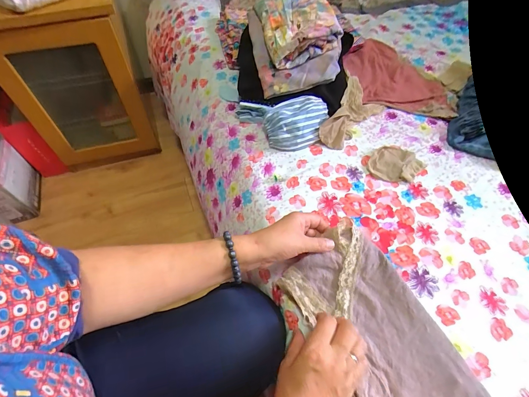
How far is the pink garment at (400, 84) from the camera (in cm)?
65.6
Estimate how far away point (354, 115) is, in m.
0.568
